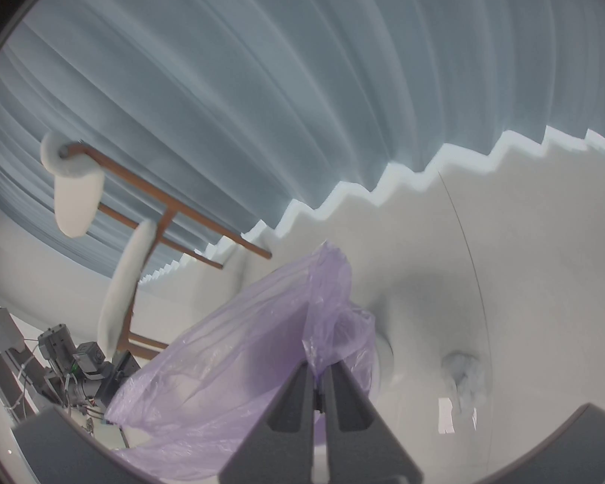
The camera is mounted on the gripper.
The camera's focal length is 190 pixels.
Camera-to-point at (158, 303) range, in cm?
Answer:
129.0 centimeters.
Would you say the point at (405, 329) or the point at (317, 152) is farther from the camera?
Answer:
The point at (317, 152).
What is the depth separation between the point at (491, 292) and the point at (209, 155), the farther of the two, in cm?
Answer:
25.4 centimeters.
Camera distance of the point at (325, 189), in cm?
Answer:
63.9 centimeters.
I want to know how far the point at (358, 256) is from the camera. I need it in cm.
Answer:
51.1 centimeters.
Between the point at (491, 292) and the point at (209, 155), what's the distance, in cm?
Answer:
76.5 centimeters.
